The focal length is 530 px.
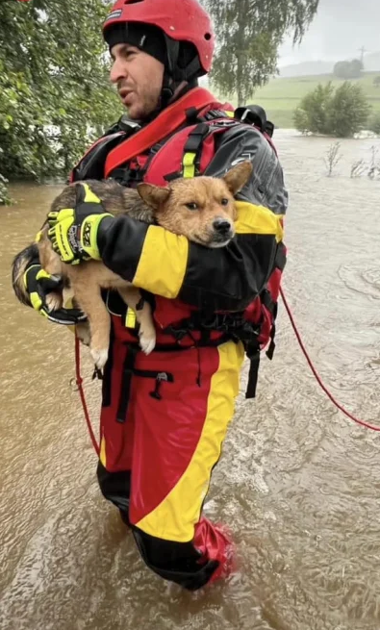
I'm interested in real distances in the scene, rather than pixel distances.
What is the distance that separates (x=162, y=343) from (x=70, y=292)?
0.57 metres

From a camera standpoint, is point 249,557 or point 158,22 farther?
point 249,557

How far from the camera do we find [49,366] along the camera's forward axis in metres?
5.27

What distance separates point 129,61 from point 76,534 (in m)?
2.76

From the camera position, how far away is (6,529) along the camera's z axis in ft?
10.8

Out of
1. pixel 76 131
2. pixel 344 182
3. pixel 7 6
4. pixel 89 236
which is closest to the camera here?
pixel 89 236

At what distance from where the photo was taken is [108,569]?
3098mm

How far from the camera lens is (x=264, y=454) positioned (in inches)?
163

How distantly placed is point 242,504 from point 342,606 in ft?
3.01

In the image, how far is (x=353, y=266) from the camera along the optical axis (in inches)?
362

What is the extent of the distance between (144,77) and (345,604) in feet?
9.75

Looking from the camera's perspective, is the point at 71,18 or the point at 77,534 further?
the point at 71,18

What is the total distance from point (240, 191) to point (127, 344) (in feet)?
3.00

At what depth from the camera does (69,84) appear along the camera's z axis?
1316cm

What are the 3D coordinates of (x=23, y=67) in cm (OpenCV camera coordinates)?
(-369, -548, 1169)

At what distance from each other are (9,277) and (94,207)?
5.35 m

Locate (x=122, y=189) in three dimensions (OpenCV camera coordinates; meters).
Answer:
(-0.32, -0.59, 2.48)

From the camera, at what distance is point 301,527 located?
3.44 meters

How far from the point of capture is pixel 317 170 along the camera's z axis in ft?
71.7

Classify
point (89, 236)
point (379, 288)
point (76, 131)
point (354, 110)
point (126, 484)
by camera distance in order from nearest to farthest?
1. point (89, 236)
2. point (126, 484)
3. point (379, 288)
4. point (76, 131)
5. point (354, 110)

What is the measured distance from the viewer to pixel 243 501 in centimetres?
365

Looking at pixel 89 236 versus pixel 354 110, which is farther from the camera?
pixel 354 110

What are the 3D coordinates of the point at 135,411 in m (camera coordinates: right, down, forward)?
(-0.28, 0.49, 2.66)
